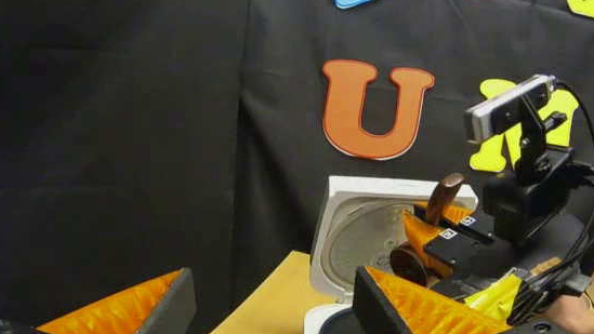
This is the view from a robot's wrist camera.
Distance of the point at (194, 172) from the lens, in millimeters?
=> roughly 886 millimetres
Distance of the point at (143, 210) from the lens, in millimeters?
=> roughly 771 millimetres
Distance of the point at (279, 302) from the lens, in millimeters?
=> roughly 668 millimetres
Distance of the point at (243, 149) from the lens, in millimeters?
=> roughly 1010 millimetres
